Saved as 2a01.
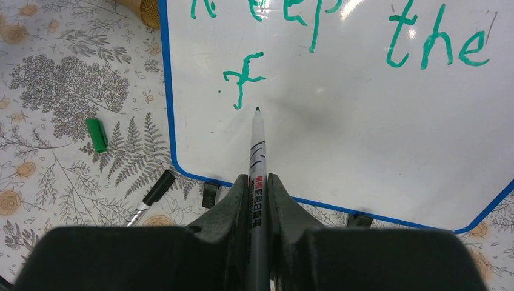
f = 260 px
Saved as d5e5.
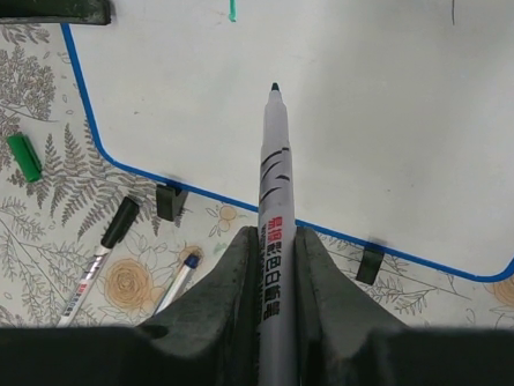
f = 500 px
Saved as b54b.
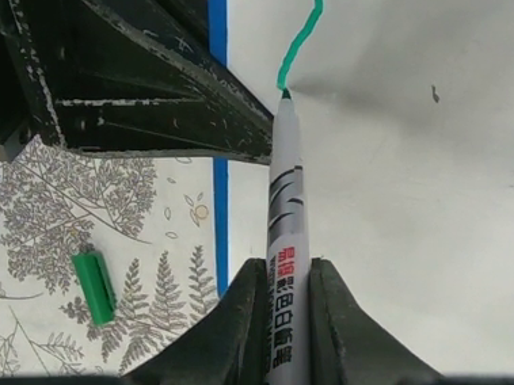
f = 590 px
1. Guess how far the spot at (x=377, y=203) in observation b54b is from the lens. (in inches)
8.9 inches
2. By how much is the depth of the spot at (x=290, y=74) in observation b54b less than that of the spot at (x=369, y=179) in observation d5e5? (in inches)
4.0 inches
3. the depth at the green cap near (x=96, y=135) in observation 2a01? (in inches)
11.7 inches
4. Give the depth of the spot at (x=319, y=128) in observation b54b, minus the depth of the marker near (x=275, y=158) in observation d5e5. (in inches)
2.2 inches
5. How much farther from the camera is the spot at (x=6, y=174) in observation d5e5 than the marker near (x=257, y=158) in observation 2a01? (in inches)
10.8 inches
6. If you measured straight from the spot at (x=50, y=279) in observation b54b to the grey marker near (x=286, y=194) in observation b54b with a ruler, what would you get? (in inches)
9.4 inches
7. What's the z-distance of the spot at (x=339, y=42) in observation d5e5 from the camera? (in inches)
9.2 inches
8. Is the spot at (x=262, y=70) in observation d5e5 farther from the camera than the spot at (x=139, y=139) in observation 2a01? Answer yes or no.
no
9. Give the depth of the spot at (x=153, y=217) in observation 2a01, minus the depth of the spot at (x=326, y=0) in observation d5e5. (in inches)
2.4 inches
